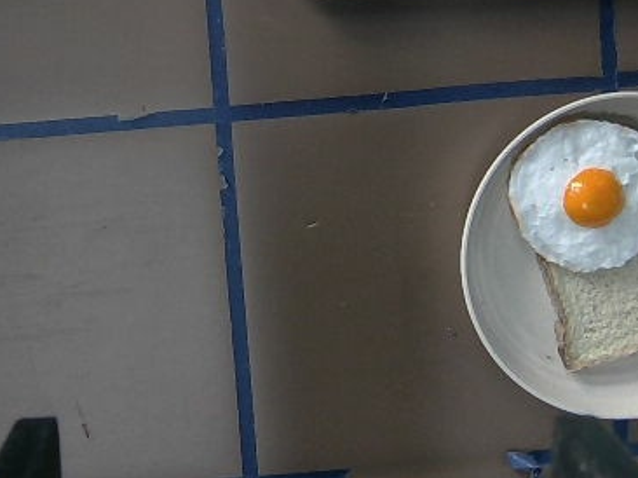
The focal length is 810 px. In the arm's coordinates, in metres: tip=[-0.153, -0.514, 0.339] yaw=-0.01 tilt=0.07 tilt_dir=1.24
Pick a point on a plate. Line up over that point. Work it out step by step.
Plate: pixel (513, 314)
Spot straight below the gripper: (249, 214)
Offset right in the picture ≈ 0.161 m
Offset up in the picture ≈ -0.064 m
Picture right, in the arm's axes = (cos(yaw), sin(yaw)) = (cos(-0.01), sin(-0.01)) = (1.000, -0.010)
Picture up, in the arm's axes = (-sin(yaw), cos(yaw)) = (0.010, 1.000)
Move = offset right × picture right + offset up × picture up = 0.161 × (1.000, -0.010) + (-0.064) × (0.010, 1.000) = (0.160, -0.066) m
Target = tip + move = (-0.153, -0.514) + (0.160, -0.066) = (0.007, -0.580) m
Distance to move = √(0.160² + (-0.066)²) = 0.173 m
Lined up before the move (within 0.02 m)? 0.173 ≥ 0.02, so no
